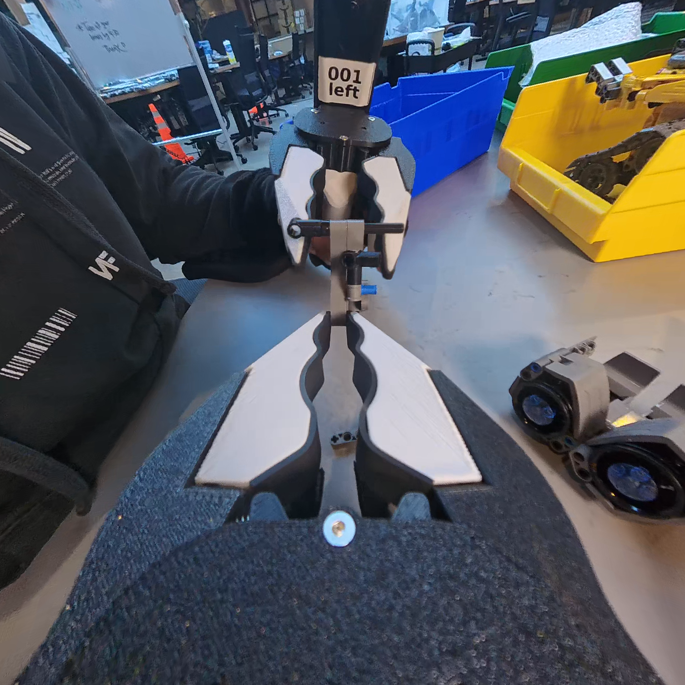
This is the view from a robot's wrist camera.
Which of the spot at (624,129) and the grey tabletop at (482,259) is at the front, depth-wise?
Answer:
The grey tabletop at (482,259)
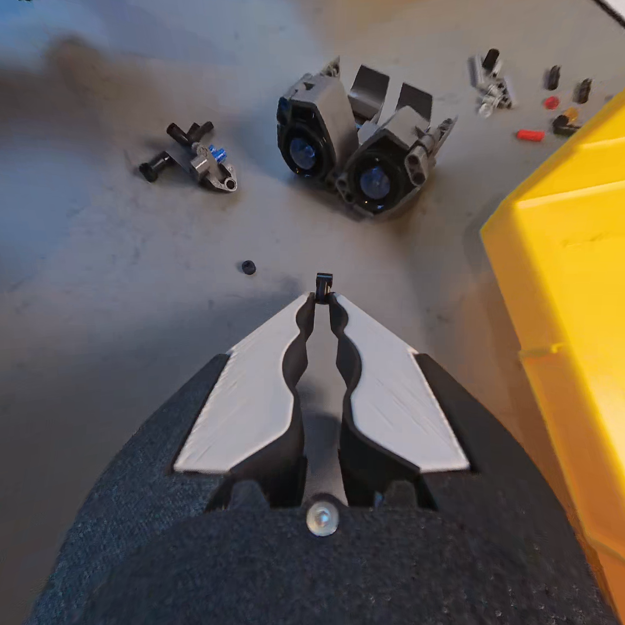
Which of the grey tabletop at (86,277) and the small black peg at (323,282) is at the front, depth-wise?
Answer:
The small black peg
